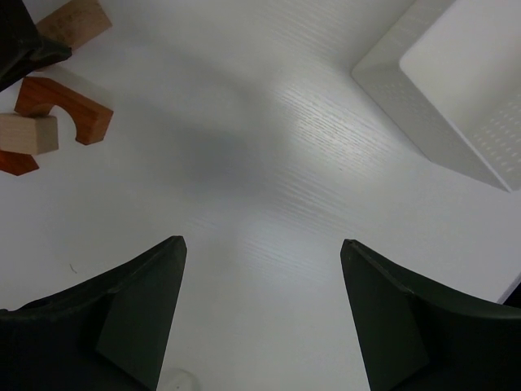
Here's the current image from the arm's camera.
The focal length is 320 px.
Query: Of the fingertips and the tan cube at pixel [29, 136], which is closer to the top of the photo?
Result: The tan cube at pixel [29, 136].
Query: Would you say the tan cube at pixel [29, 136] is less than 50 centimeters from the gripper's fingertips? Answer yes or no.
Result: Yes.
